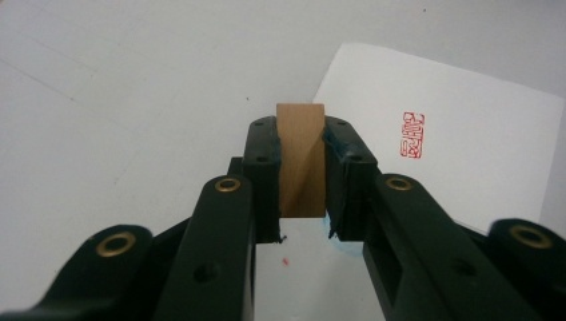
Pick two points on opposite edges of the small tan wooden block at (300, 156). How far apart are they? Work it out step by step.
Real span ≈ 3.9 cm
Edges: (300, 104), (302, 216)
Span in the image = √((302 - 300)² + (216 - 104)²) = 112 px
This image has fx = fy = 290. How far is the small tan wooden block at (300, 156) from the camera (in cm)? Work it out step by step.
Distance from the camera = focal length · real span / span in the image = 290 · 3.9 / 112 = 10.1 cm
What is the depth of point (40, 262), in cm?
18.9
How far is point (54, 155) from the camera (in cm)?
21.6
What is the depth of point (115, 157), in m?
0.209
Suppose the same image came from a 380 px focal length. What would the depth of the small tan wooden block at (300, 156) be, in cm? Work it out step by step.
Distance from the camera = focal length · real span / span in the image = 380 · 3.9 / 112 = 13.2 cm
